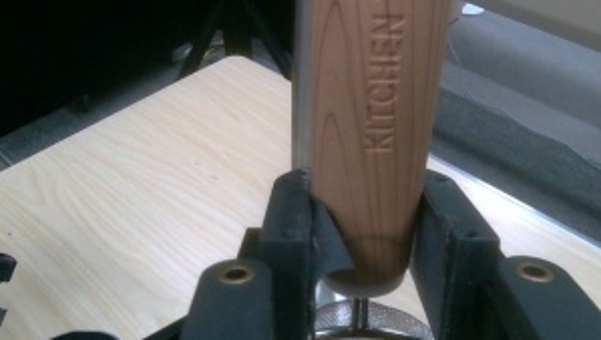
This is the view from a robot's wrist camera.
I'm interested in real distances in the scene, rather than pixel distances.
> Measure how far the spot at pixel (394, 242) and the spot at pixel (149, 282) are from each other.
39.0 centimeters
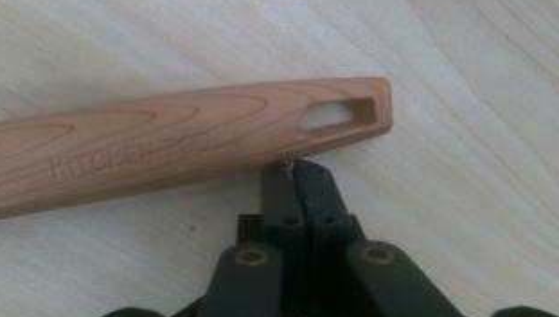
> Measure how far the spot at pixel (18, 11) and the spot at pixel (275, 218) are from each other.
9.2 centimeters
